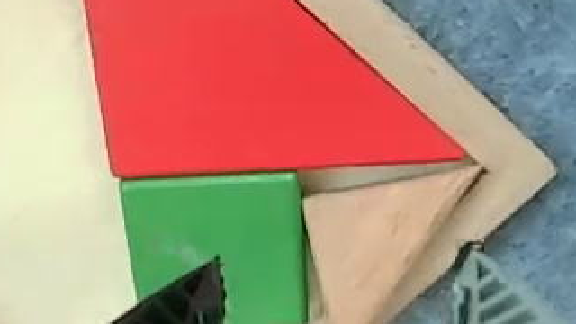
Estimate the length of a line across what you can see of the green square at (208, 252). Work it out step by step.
Physical size: about 3.6 cm
Endpoints: (130, 257), (306, 248)
Apparent size = sqrt((306 - 130)^2 + (257 - 248)^2) = 176 px
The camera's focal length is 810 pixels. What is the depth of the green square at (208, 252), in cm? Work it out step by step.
Distance from the camera = focal length * physical size / apparent size = 810 * 3.6 / 176 = 16.6 cm
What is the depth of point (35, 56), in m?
0.16
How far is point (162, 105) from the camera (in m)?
0.15
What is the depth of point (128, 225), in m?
0.16
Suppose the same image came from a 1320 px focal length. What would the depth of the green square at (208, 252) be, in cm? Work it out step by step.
Distance from the camera = focal length * physical size / apparent size = 1320 * 3.6 / 176 = 27.0 cm
